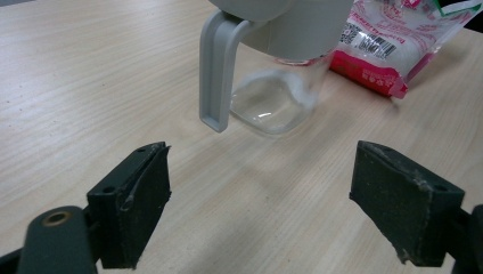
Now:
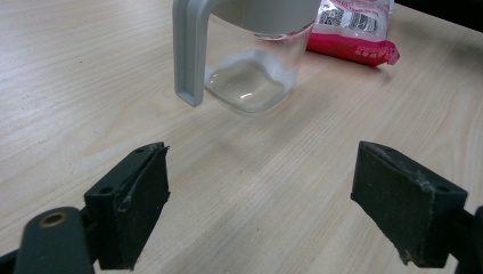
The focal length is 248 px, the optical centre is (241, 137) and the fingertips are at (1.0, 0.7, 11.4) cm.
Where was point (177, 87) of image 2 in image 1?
[201, 113]
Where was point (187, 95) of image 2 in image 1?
[212, 121]
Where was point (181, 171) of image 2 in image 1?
[207, 199]
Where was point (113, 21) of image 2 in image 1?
[132, 41]
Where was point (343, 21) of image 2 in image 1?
[355, 40]
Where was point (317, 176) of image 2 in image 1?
[345, 201]
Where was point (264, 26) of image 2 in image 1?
[289, 53]
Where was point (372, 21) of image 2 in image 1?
[385, 46]
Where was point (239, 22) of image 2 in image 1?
[265, 49]
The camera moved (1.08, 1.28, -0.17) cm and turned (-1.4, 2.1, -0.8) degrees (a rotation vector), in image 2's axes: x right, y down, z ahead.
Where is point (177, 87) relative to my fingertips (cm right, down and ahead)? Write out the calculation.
In image 1: (201, 113)
Lens distortion: small
Corrected for the turn = (201, 113) rotated by (1.4, -2.1, 0.8) degrees = (192, 106)
Shift in y = 106 − 87 = 19 px
Pixels from centre = 106 − 137 = -31 px
Depth = (focal length × move down − pixels from centre × move ahead) / shift = (248 × 1.28 − (-31) × (-0.17)) / 19 = (317.44 − 5.27) / 19 = 312.17 / 19 = 16.4 cm
Right of the camera = (x − centre x) × depth / focal length = (177 − 241) × 16.4 / 248 = -4.2 cm
Down from the camera = (y − centre y) × depth / focal length = (87 − 137) × 16.4 / 248 = -3.3 cm
Offset = (right, down, depth) − fingertips = (-4.2, -3.3, 16.4) − (1.0, 0.7, 11.4) = (-5.2, -4.0, 5.0) cm
If I closed now, would that point be between the fingertips? no
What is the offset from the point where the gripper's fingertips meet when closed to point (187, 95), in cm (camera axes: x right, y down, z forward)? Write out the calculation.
In image 1: (212, 121)
Lens distortion: small
Corrected for the turn = (212, 121) rotated by (1.4, -2.1, 0.8) degrees = (203, 114)
Shift in y = 114 − 95 = 19 px
Pixels from centre = 114 − 137 = -23 px
Depth = (focal length × move down − pixels from centre × move ahead) / shift = (248 × 1.28 − (-23) × (-0.17)) / 19 = (317.44 − 3.91) / 19 = 313.53 / 19 = 16.5 cm
Right of the camera = (x − centre x) × depth / focal length = (187 − 241) × 16.5 / 248 = -3.6 cm
Down from the camera = (y − centre y) × depth / focal length = (95 − 137) × 16.5 / 248 = -2.8 cm
Offset = (right, down, depth) − fingertips = (-3.6, -2.8, 16.5) − (1.0, 0.7, 11.4) = (-4.6, -3.5, 5.1) cm
If I closed now, would that point be between the fingertips? no
